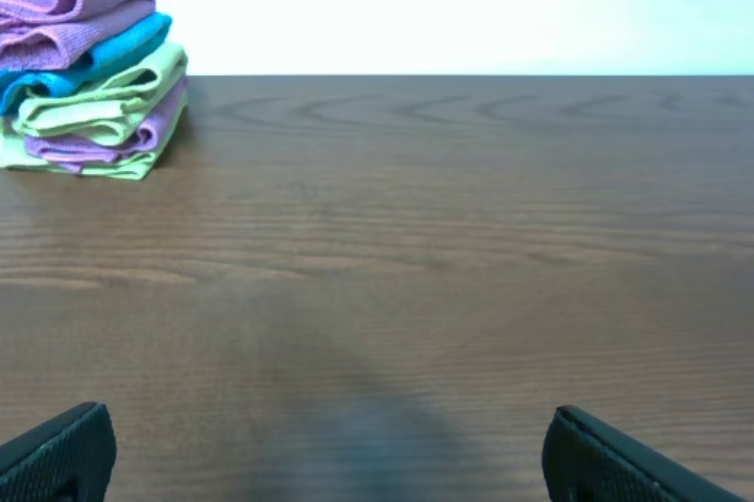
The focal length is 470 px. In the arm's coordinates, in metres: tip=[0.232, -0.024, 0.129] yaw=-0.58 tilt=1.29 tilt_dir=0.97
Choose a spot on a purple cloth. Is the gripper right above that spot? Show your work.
Purple cloth: at (68, 150)
Spot straight below the gripper: below the image
Offset right in the image ≈ -0.203 m
Offset up in the image ≈ 0.294 m
Image right, in the arm's axes = (cos(yaw), sin(yaw)) = (cos(-0.58), sin(-0.58)) = (0.836, -0.548)
Image up, in the arm's axes = (-sin(yaw), cos(yaw)) = (0.548, 0.836)
Move = offset right × image right + offset up × image up = -0.203 × (0.836, -0.548) + 0.294 × (0.548, 0.836) = (-0.009, 0.357) m
Target = tip + move = (0.232, -0.024) + (-0.009, 0.357) = (0.223, 0.333) m
Distance to move = √((-0.009)² + 0.357²) = 0.357 m
Lined up (within 0.02 m)? 0.357 ≥ 0.02, so no
